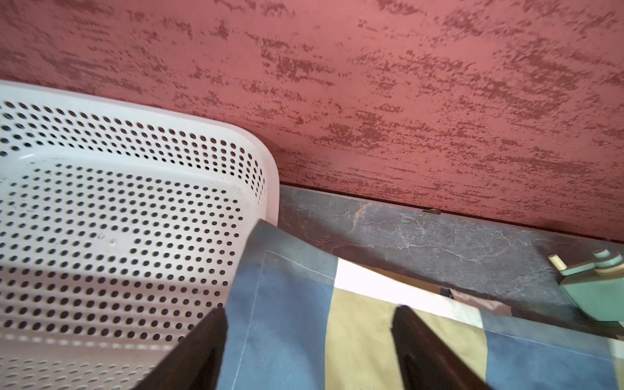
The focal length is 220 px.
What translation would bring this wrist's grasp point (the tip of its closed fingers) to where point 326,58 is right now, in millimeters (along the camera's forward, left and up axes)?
(81, -13, 152)

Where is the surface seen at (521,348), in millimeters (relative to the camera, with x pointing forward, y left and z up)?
(266, -258, -178)

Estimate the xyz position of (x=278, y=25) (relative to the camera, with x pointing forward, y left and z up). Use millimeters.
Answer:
(159, 23, 115)

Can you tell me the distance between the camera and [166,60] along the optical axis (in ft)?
0.631

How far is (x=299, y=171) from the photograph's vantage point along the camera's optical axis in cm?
31.7

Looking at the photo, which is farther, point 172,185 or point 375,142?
point 172,185

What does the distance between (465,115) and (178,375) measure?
0.264 m

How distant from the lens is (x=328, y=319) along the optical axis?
228 millimetres

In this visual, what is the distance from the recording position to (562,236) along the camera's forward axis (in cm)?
36.8

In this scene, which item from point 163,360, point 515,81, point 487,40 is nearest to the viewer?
point 163,360

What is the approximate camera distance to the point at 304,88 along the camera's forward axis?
201mm

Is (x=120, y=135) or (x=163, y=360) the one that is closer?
(x=163, y=360)

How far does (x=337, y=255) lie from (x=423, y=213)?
6.25 inches

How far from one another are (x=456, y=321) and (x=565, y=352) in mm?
152

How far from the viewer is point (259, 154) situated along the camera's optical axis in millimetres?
238

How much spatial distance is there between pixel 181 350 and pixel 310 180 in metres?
0.277

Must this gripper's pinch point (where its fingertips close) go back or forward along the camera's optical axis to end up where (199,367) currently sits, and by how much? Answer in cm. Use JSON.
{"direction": "back", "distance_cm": 2.2}

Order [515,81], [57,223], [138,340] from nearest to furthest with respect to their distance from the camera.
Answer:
[515,81]
[138,340]
[57,223]

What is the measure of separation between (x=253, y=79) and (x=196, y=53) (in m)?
0.049

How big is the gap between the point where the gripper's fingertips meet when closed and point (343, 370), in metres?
0.170

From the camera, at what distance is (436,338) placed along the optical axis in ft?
0.240

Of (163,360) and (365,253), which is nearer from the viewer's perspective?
(163,360)

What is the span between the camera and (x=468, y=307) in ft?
0.885

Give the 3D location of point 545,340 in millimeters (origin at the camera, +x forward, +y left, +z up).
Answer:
(275, -297, -174)

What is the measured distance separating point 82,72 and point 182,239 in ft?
0.600

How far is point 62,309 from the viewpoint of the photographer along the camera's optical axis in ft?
0.707

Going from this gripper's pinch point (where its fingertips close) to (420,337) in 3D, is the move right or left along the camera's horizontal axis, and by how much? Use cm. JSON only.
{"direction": "right", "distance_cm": 3.7}
